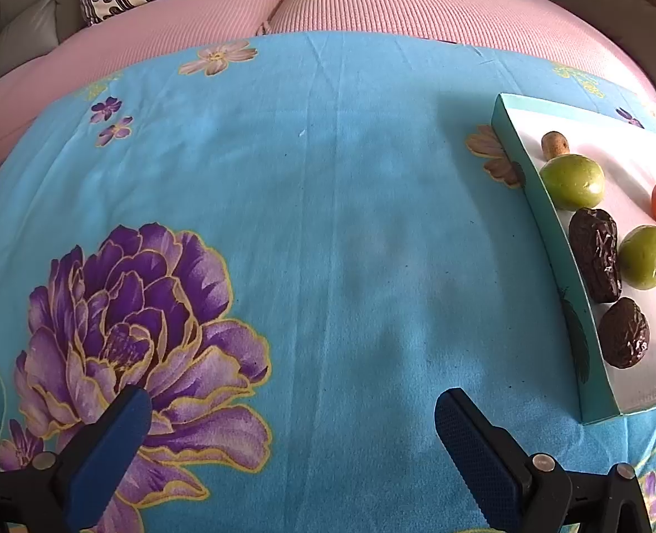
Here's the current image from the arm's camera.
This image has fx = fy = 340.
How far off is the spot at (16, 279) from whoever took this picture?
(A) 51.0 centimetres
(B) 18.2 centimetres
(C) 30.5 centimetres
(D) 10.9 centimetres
B
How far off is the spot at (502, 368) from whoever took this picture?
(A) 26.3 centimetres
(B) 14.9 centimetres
B
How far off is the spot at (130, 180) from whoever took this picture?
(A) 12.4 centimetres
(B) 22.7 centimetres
B
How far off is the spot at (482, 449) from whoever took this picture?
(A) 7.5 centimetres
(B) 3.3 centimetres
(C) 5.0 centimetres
A
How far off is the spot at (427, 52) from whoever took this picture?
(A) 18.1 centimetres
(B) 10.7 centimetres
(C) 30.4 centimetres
C
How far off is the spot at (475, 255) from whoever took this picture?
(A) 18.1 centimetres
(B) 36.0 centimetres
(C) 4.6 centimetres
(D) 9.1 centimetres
A
